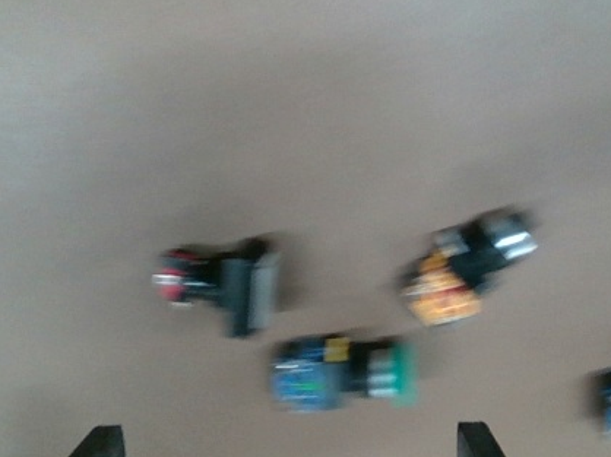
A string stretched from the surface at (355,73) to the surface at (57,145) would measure 168 millimetres.
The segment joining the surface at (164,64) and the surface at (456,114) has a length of 155 millimetres.
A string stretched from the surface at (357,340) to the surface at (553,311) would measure 118 millimetres.
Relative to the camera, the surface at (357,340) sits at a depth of 346 millimetres.
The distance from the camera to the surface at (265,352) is 353 millimetres.
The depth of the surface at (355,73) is 292 millimetres.
